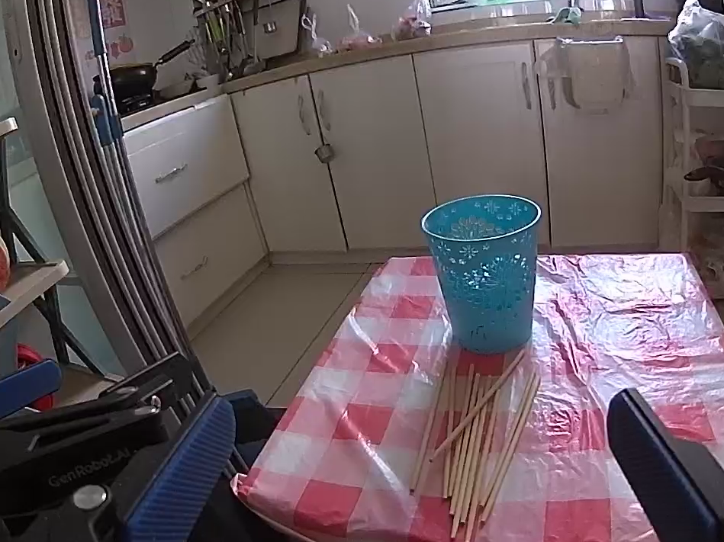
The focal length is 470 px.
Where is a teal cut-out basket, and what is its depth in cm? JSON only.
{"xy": [482, 289], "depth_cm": 50.6}
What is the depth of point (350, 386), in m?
0.537
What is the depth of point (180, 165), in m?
1.347
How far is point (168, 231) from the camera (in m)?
1.338
